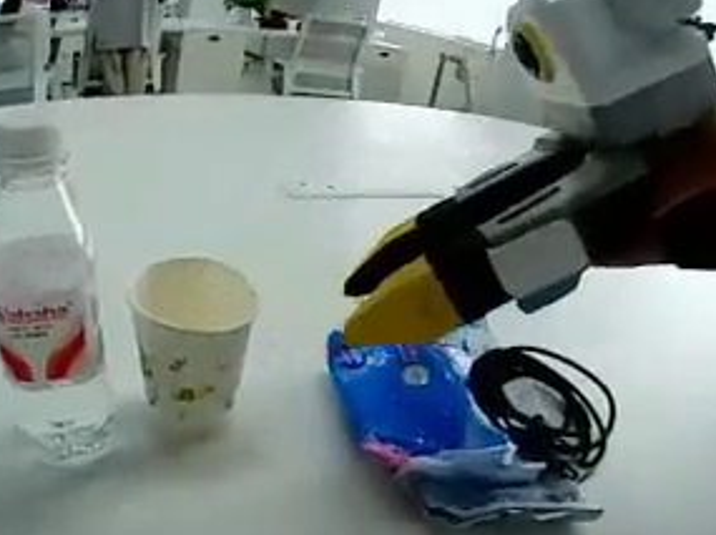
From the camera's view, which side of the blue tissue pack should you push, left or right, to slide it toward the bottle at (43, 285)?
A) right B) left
A)
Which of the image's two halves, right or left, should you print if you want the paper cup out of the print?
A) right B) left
A)
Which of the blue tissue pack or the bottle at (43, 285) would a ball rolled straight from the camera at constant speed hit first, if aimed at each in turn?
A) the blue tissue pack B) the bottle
B)
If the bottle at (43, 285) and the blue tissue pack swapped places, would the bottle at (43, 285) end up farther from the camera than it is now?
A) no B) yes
B)
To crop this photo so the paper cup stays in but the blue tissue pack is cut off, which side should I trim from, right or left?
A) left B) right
B)
